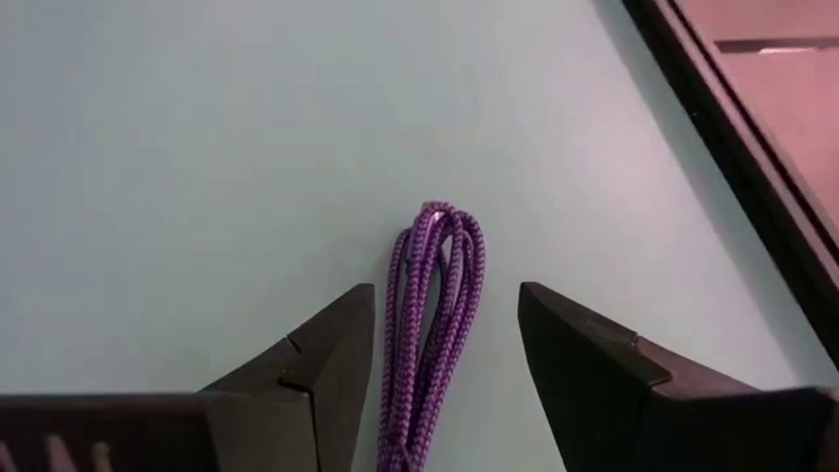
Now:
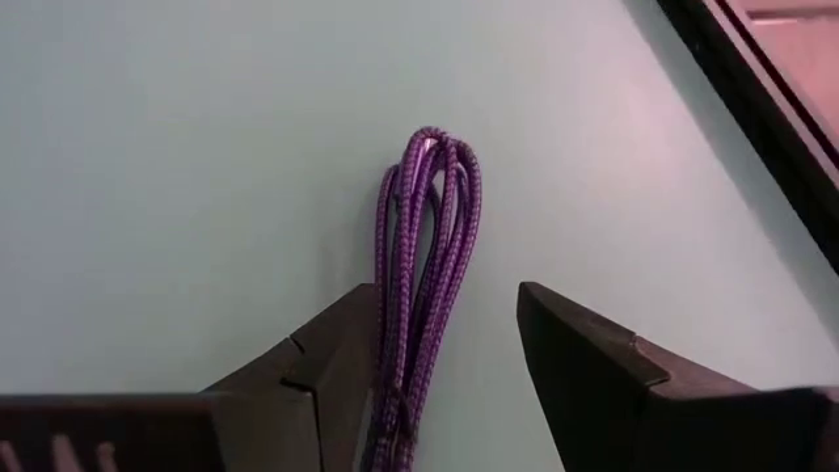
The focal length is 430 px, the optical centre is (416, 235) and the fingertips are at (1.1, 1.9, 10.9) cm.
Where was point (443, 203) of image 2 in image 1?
[450, 266]
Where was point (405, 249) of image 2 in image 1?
[414, 309]
